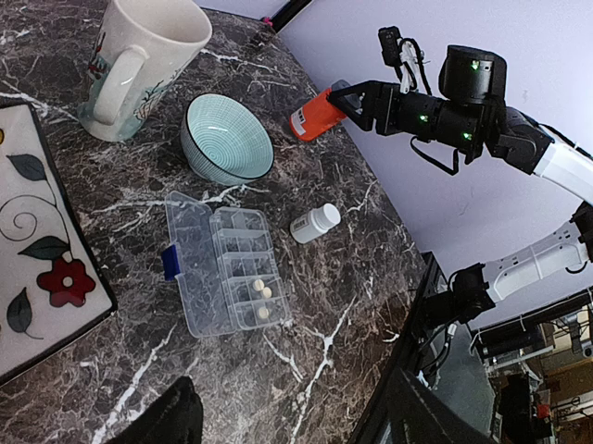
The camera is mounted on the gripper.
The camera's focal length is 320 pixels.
Operator: A gripper heading camera-right to come level with the mug @ [149, 39] halts here. Which error is this, stopped short or overshot?
Options: stopped short | overshot
Robot: overshot
Operator: Relative to the mug @ [149, 39], is a leftward gripper move in the camera view a move toward or away from it?
Options: away from | toward
Robot: toward
